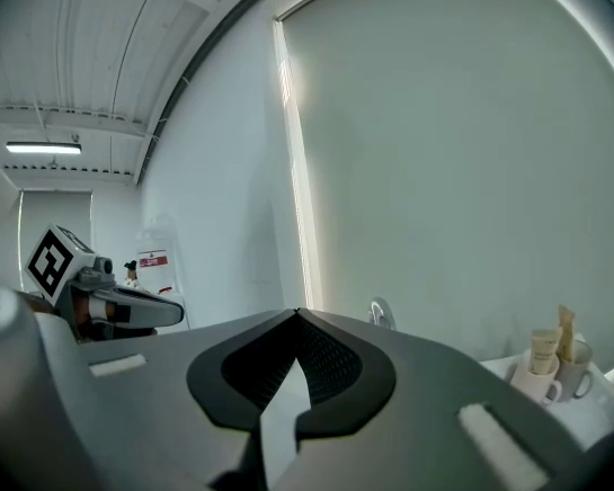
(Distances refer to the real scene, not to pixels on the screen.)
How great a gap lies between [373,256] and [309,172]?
34.6 cm

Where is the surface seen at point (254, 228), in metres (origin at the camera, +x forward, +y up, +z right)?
(0.510, 0.053, -0.164)

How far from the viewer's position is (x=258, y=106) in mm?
475

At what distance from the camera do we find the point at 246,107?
51.1 centimetres

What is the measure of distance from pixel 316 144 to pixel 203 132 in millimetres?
674

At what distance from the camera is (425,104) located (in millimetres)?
325

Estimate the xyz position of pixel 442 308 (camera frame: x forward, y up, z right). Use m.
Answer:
(0.373, -0.170, 0.352)

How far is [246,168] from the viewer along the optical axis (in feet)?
1.70

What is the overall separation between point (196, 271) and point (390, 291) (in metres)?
0.87

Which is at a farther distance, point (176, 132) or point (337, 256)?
point (176, 132)

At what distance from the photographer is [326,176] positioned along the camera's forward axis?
1.710ft

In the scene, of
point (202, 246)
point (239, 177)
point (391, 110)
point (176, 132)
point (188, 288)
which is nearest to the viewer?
point (391, 110)

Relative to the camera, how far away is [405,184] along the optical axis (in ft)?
1.31

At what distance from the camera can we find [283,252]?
479 mm

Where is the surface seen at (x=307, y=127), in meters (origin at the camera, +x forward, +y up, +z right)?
(0.538, 0.429, 0.003)

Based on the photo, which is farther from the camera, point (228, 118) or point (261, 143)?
point (228, 118)

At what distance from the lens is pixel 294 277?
20.04 inches

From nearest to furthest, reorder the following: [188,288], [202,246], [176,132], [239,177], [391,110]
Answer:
1. [391,110]
2. [239,177]
3. [202,246]
4. [188,288]
5. [176,132]

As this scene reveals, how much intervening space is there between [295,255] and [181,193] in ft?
2.95

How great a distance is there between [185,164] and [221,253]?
2.351 ft

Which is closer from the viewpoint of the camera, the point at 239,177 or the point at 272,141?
the point at 272,141

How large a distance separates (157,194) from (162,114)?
97.8cm

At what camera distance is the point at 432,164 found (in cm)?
35.3
